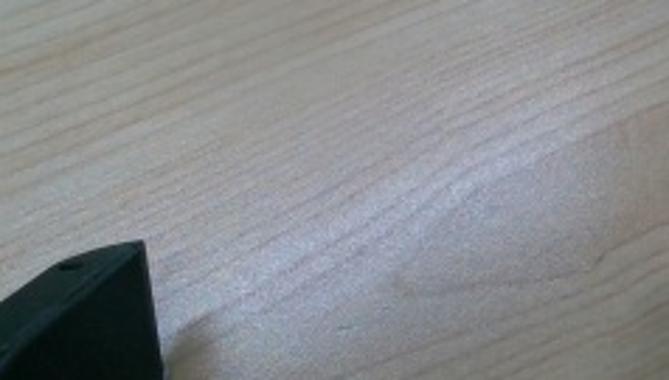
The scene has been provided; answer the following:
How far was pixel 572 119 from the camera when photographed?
0.12m

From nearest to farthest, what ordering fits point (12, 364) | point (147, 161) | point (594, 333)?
point (12, 364)
point (594, 333)
point (147, 161)

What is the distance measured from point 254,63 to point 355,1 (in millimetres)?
27

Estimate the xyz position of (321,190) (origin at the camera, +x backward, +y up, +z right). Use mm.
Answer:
(-115, 0, -2)

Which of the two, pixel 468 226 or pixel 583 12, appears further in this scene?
pixel 583 12

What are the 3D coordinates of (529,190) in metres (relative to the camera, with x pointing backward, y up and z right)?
(-0.113, 0.000, 0.037)

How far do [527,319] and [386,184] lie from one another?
1.40 inches

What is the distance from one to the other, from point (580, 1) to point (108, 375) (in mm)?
120

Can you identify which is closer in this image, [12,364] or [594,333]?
[12,364]

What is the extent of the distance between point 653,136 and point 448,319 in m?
0.06

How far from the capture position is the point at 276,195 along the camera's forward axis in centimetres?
11.5

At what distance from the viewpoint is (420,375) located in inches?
3.83

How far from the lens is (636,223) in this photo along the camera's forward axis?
108 mm

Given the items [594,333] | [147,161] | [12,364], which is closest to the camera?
[12,364]

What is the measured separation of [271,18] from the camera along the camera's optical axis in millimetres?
137

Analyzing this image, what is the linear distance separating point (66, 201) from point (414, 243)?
0.07 meters

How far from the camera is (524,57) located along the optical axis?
12.8 centimetres

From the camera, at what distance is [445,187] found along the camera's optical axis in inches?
4.49

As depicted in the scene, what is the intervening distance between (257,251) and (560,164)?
0.06 metres

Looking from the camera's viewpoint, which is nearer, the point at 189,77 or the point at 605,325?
the point at 605,325

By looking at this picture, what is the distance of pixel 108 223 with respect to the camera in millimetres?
115

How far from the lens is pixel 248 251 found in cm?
11.0

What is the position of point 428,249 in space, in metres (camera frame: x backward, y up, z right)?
(-0.108, -0.011, 0.017)
